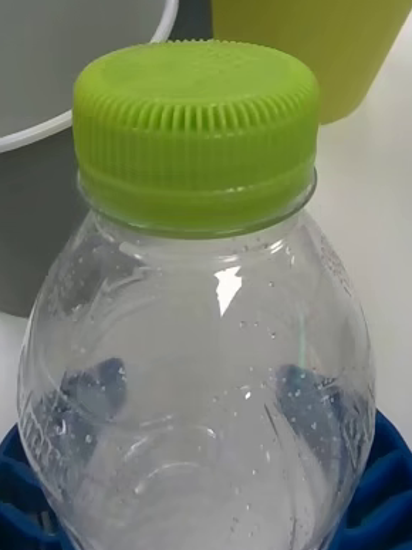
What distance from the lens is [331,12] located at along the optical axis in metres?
0.385

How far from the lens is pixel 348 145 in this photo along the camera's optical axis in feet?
1.672

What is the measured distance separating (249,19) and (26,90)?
0.183m

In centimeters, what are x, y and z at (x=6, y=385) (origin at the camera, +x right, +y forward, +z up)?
(-14.1, 40.4, -7.7)

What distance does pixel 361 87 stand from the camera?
0.488 metres

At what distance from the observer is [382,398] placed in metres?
0.409

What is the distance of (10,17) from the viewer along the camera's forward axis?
0.368 metres

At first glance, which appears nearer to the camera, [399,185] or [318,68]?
[318,68]

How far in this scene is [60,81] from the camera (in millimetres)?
414

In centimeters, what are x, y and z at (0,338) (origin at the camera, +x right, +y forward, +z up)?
(-15.1, 41.8, -4.6)

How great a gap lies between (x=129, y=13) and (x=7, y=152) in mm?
163

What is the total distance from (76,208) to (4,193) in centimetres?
4.9

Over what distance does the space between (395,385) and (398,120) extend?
0.259m

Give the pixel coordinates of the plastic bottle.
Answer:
(201, 392)

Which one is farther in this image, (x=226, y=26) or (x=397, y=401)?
(x=226, y=26)

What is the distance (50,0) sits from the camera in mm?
358

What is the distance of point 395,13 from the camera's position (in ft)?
1.330

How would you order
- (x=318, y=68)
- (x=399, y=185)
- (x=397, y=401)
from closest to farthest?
(x=397, y=401)
(x=318, y=68)
(x=399, y=185)
